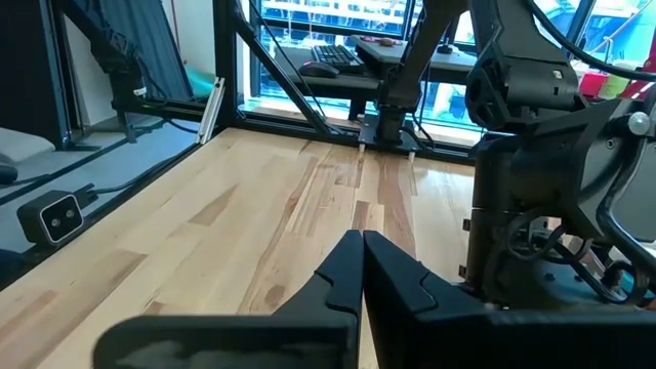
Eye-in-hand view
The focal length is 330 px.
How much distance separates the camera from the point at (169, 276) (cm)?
35.2 cm

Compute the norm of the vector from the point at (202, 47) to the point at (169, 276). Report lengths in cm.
356.6 cm

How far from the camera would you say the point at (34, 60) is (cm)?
210.6 cm

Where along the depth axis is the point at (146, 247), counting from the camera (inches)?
15.1 in

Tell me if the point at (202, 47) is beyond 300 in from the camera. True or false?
false

